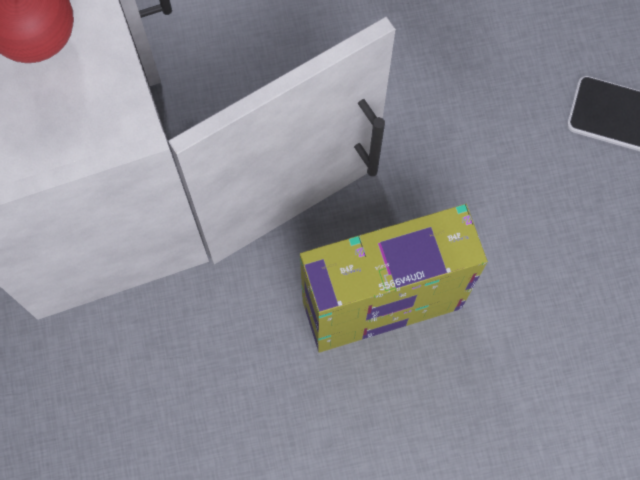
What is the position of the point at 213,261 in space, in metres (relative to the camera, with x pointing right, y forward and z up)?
(-0.116, 1.217, -0.023)

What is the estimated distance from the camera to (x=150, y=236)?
3.562 feet

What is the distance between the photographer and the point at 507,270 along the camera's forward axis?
4.037ft

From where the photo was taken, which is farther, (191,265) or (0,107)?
(191,265)

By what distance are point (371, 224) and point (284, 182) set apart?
6.35 inches

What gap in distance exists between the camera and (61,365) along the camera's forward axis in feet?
3.936

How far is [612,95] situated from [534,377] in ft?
1.118

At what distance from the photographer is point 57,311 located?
3.971 feet

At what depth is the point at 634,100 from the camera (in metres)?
1.279

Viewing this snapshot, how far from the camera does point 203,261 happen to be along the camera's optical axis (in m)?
1.225

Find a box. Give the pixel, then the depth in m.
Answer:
[391,277], 1.023 m

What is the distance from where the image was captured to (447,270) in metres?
1.025

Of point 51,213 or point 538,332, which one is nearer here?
point 51,213

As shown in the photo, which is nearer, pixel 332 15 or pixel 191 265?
pixel 191 265

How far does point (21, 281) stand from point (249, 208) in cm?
23.4

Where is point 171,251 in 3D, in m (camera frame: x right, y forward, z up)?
(-0.153, 1.152, -0.012)

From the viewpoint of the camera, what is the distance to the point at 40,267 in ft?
3.475

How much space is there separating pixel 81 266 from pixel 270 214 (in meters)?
0.209
